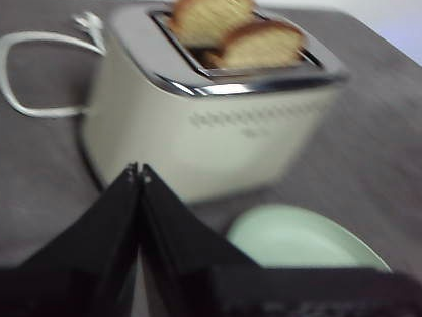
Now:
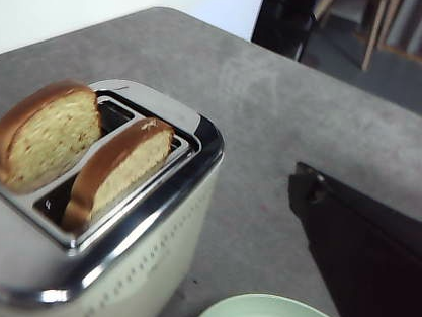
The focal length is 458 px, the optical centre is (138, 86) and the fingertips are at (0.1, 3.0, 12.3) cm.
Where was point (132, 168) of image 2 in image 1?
[262, 50]
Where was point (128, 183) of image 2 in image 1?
[254, 62]
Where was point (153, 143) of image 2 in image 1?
[285, 39]
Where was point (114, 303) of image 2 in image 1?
[216, 132]
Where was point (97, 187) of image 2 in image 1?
[231, 41]
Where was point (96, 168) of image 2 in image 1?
[237, 31]
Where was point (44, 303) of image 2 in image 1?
[175, 87]
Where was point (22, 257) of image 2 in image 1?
[169, 64]
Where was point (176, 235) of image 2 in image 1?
[277, 121]
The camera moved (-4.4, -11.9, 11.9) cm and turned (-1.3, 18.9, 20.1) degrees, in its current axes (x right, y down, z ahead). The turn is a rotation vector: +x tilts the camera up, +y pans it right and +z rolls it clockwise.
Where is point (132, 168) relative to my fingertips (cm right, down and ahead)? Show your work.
In image 1: (262, 50)
Lens distortion: small
With the camera's turn undone = (262, 50) rotated by (1.3, -18.9, -20.1) degrees = (90, 27)
Parallax in y = 27 − 168 = -141 px
Pixels from centre = 27 − 86 = -59 px
Depth = (focal length × move down − pixels from centre × move ahead) ÷ parallax = (458 × (-11.9) − (-59) × 11.9) ÷ (-141) = (-5450.2 − (-702.1)) ÷ (-141) = -4748.1 ÷ (-141) = 33.7 cm
Right of the camera = (x − centre x) × depth ÷ focal length = (132 − 138) × 33.7 ÷ 458 = -0.4 cm
Down from the camera = (y − centre y) × depth ÷ focal length = (168 − 86) × 33.7 ÷ 458 = 6.0 cm
Offset = (right, down, depth) − fingertips = (-0.4, 6.0, 33.7) − (0.1, 3.0, 12.3) = (-0.5, 3.0, 21.4) cm
If I closed now, would that point be between the fingertips? no
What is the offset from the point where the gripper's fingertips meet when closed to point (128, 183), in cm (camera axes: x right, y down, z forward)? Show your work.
In image 1: (254, 62)
Lens distortion: small
With the camera's turn undone = (254, 62) rotated by (1.3, -18.9, -20.1) degrees = (87, 41)
Parallax in y = 41 − 183 = -142 px
Pixels from centre = 41 − 86 = -45 px
Depth = (focal length × move down − pixels from centre × move ahead) ÷ parallax = (458 × (-11.9) − (-45) × 11.9) ÷ (-142) = (-5450.2 − (-535.5)) ÷ (-142) = -4914.7 ÷ (-142) = 34.6 cm
Right of the camera = (x − centre x) × depth ÷ focal length = (128 − 138) × 34.6 ÷ 458 = -0.8 cm
Down from the camera = (y − centre y) × depth ÷ focal length = (183 − 86) × 34.6 ÷ 458 = 7.3 cm
Offset = (right, down, depth) − fingertips = (-0.8, 7.3, 34.6) − (0.1, 3.0, 12.3) = (-0.9, 4.3, 22.3) cm
If I closed now, would that point be between the fingertips? no
